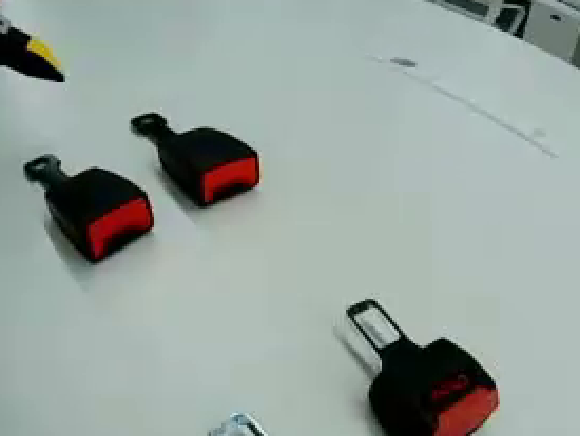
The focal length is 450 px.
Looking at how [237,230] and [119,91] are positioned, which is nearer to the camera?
[237,230]

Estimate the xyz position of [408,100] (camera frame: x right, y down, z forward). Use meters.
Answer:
(0.132, -0.138, 0.486)

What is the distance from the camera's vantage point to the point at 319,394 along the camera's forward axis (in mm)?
192

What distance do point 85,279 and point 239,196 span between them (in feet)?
0.388

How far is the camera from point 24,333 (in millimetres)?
202

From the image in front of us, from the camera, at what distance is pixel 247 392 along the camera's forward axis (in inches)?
7.47

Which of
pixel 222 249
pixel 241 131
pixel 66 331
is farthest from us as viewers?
pixel 241 131

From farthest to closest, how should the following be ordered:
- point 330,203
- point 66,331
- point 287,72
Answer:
point 287,72
point 330,203
point 66,331

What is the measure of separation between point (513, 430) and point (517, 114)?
0.465 m

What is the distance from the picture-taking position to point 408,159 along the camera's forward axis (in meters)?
0.376

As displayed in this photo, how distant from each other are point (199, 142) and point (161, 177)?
0.128ft

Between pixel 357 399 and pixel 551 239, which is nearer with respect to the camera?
pixel 357 399

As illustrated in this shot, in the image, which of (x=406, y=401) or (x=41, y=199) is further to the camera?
(x=41, y=199)

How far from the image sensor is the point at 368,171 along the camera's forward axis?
349 millimetres

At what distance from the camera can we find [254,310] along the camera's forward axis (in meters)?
0.229

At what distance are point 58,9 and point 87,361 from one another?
85.6 centimetres

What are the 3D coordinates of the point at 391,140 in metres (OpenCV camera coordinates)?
(0.091, -0.074, 0.400)

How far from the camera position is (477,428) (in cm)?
18.1

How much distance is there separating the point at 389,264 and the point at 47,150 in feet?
0.967

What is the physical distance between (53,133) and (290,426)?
339 millimetres

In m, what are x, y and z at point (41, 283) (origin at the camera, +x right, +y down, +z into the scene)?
(-0.145, 0.032, 0.230)

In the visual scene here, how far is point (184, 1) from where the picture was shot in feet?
2.428

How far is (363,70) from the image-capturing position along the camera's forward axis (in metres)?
0.530
